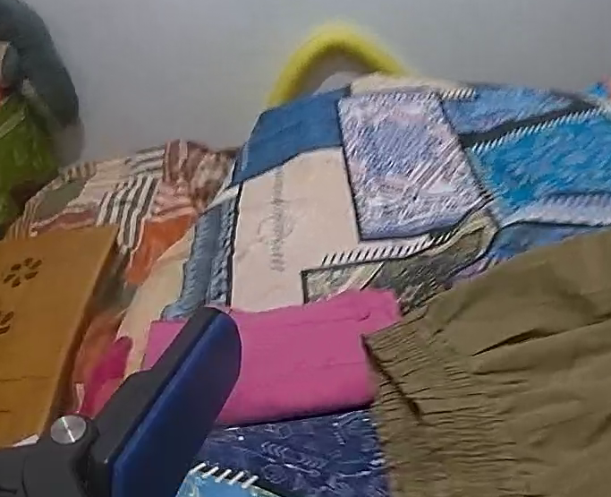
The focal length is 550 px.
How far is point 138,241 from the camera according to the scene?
3.307 ft

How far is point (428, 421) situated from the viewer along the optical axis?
1.115 feet

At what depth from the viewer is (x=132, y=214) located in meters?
1.053

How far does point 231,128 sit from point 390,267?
4.010 feet

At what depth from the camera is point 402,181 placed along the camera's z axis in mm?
741

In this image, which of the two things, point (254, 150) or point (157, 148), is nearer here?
point (254, 150)

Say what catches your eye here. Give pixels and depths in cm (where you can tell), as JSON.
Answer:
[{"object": "light wooden lap tray", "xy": [1, 342]}, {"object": "folded pink cloth", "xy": [296, 360], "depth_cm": 50.2}, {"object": "patchwork bedspread", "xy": [377, 153], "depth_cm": 78.8}, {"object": "olive-green cotton pants", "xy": [591, 387], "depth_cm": 32.9}]

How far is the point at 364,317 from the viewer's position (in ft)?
1.768

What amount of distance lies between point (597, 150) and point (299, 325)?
1.457ft

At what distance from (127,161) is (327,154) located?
0.590 meters

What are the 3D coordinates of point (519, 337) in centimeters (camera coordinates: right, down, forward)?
(16.5, 7.4, 40.9)

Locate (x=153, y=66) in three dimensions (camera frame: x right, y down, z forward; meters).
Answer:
(-0.511, -0.546, 1.654)

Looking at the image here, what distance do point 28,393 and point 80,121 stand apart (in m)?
1.355

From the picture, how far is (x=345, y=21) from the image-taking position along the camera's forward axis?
1.551m

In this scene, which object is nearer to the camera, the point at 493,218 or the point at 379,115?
the point at 493,218

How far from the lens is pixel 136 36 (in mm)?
1601

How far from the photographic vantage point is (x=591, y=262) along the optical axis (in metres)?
0.441

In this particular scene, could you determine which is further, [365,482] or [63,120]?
[63,120]
